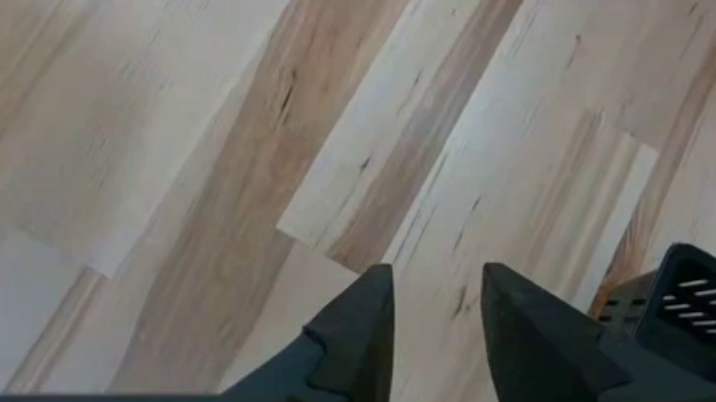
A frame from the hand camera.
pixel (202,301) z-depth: 0.207 meters.
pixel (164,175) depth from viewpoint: 0.212 meters.
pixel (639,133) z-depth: 0.224 meters.
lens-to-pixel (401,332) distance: 0.209 meters.
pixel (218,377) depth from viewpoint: 0.204 meters.
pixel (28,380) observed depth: 0.200 meters.
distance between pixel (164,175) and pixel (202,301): 0.052 meters.
